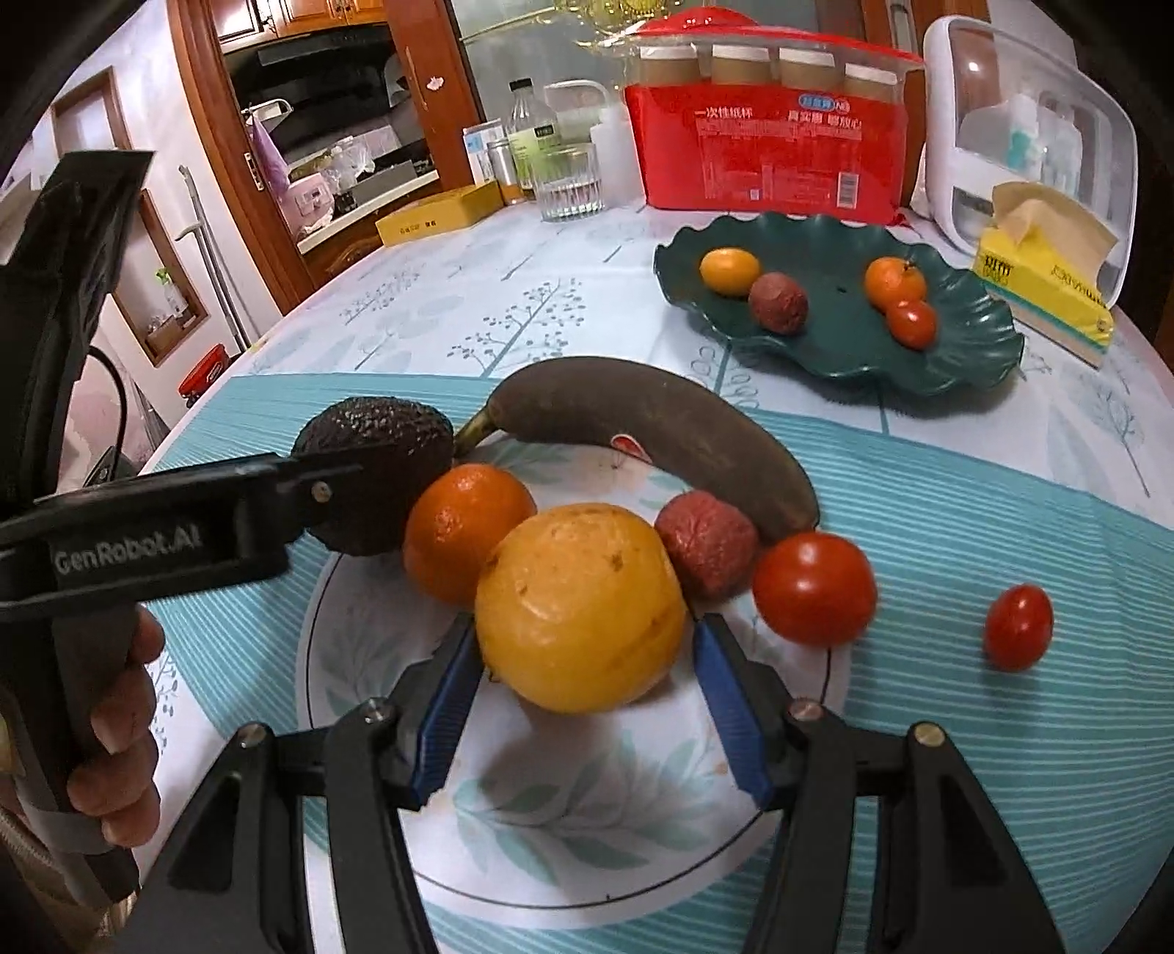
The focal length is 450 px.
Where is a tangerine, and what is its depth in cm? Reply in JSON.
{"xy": [467, 511], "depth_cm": 12.6}
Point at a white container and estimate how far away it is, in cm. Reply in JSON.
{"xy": [613, 137], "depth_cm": 40.5}
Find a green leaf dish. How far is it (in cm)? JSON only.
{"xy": [845, 339], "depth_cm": 20.1}
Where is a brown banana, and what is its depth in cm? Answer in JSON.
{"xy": [605, 402], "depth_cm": 16.4}
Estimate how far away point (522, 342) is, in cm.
25.9
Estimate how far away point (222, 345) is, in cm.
100.0
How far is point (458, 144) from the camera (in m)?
0.561
